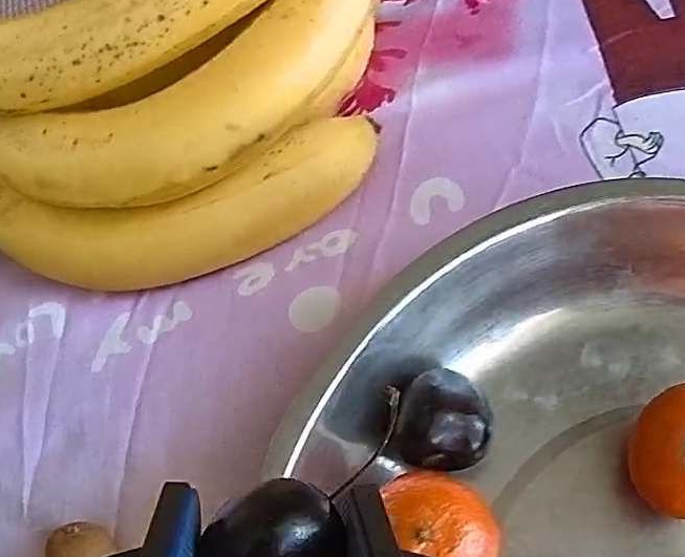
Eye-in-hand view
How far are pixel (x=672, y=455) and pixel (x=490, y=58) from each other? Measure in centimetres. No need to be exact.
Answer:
about 18 cm
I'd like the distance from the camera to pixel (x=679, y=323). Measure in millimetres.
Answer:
about 191 mm
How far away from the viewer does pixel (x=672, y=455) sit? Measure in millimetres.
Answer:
about 149 mm
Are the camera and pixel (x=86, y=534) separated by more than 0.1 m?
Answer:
yes
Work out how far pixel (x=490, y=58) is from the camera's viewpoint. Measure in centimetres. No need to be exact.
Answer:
about 27 cm
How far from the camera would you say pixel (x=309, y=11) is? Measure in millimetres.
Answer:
about 210 mm
